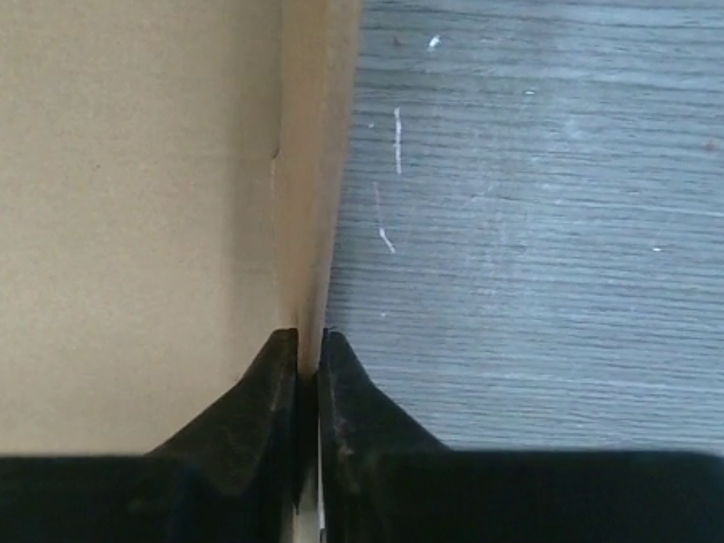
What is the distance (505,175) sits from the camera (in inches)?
6.52

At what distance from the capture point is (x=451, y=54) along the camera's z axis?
0.15m

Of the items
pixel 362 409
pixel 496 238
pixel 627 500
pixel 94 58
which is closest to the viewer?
pixel 627 500

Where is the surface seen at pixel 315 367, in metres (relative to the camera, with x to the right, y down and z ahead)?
(-0.009, 0.019, 0.128)

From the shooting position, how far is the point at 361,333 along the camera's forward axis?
0.18m

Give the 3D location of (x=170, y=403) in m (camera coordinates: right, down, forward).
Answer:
(-0.057, 0.039, 0.187)

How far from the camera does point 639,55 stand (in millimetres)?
155

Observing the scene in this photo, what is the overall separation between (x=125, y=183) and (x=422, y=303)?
86 millimetres

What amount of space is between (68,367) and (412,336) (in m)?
0.10

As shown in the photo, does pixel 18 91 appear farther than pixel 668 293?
No

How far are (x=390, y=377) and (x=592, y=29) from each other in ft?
0.35

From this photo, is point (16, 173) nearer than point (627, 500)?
No

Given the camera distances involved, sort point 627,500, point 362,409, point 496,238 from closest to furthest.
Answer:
point 627,500
point 362,409
point 496,238

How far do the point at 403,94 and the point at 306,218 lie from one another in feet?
0.13

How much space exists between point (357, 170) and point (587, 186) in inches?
2.33

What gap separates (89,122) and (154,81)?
0.02 metres

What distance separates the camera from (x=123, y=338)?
178mm

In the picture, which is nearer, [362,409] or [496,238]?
[362,409]

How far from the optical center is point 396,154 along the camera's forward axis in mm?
163

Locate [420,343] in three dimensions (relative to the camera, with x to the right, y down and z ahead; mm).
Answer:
(17, 21, 184)

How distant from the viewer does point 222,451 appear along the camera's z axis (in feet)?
0.26

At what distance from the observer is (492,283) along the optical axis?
0.582 ft

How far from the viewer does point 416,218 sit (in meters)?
0.17
